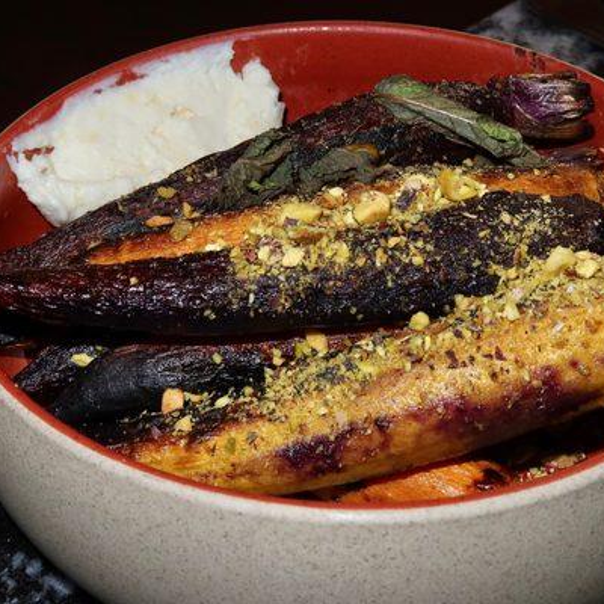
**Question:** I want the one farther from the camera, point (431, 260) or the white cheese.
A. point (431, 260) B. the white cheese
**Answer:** B

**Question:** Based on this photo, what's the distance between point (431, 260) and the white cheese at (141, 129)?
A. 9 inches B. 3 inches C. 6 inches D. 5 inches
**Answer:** B

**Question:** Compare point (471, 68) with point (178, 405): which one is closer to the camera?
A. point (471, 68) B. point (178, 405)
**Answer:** B

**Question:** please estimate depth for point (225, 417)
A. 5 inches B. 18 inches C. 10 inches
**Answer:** C

